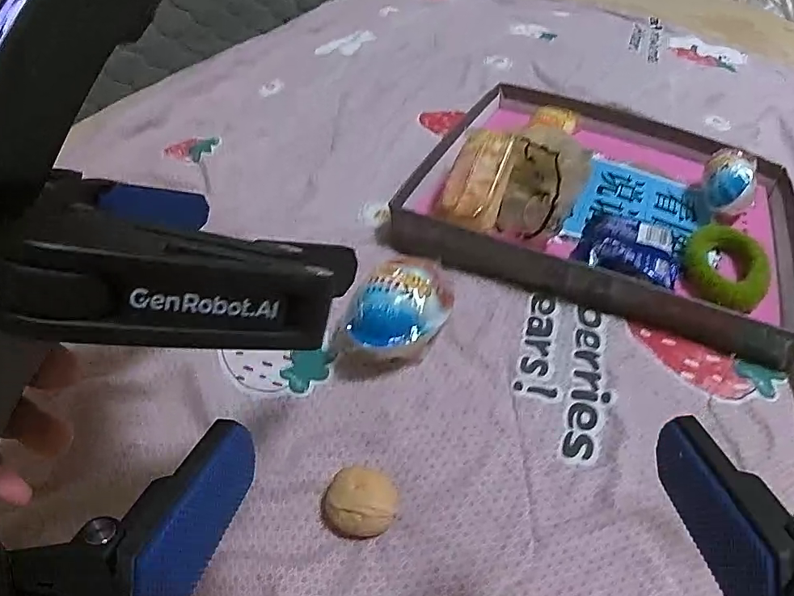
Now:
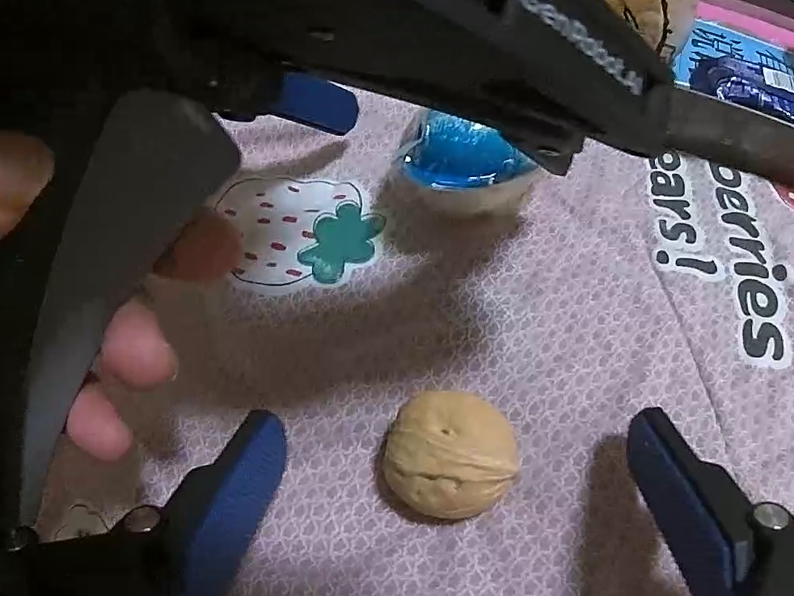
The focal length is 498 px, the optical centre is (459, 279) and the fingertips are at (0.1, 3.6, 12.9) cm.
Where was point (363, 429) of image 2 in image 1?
[315, 483]
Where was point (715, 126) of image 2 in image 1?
[584, 281]
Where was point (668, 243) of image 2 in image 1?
[524, 375]
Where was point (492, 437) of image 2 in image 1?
[382, 492]
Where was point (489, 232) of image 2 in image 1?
[402, 366]
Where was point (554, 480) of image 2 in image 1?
[420, 520]
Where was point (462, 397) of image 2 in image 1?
[372, 469]
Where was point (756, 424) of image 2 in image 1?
[555, 500]
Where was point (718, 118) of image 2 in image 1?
[586, 276]
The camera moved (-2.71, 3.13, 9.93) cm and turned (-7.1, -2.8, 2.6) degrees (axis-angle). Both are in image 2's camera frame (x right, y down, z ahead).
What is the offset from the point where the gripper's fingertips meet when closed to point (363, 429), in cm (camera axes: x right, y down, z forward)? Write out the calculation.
In image 1: (315, 483)
Lens distortion: too large to triangulate
Depth by eye ≈ 13.1 cm
Right of the camera ≈ -2.6 cm
Down from the camera ≈ 4.1 cm
From the fingertips = (right, down, depth) - fingertips = (-2.6, 4.1, 13.1) - (0.1, 3.6, 12.9) = (-2.7, 0.5, 0.2) cm
Is that point where the fingertips would close? maybe
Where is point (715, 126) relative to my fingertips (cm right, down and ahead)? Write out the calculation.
In image 1: (584, 281)
Lens distortion: too large to triangulate
Depth by eye ≈ 20.1 cm
Right of the camera ≈ 11.9 cm
Down from the camera ≈ -7.1 cm
From the fingertips = (right, down, depth) - fingertips = (11.9, -7.1, 20.1) - (0.1, 3.6, 12.9) = (11.8, -10.7, 7.2) cm
Is that point where the fingertips would close? no
